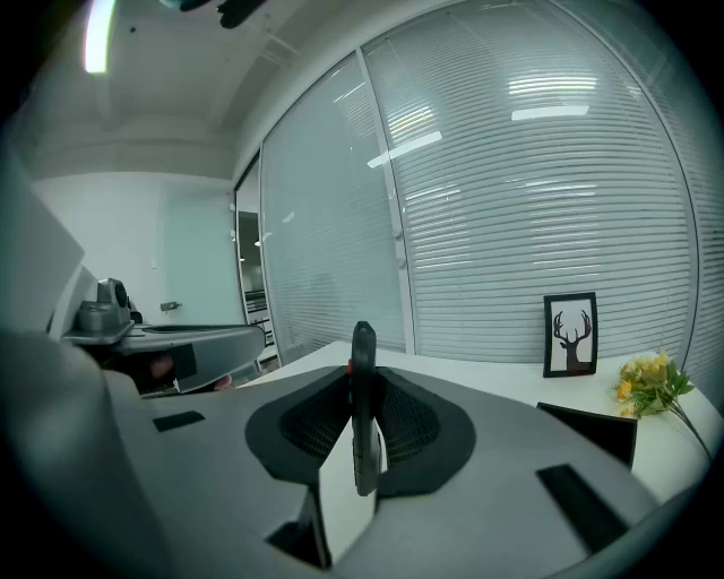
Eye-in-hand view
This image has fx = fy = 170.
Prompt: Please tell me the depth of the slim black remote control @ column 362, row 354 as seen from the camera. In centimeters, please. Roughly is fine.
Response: 10 centimeters

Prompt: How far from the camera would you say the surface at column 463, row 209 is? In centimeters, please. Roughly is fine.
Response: 43 centimeters

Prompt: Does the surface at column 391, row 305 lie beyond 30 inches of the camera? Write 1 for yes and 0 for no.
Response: 0

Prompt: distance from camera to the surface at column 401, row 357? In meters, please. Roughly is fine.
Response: 0.56 meters

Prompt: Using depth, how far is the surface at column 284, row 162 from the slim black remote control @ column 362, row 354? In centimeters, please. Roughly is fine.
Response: 136 centimeters

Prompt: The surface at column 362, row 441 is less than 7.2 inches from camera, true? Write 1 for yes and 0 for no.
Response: 1

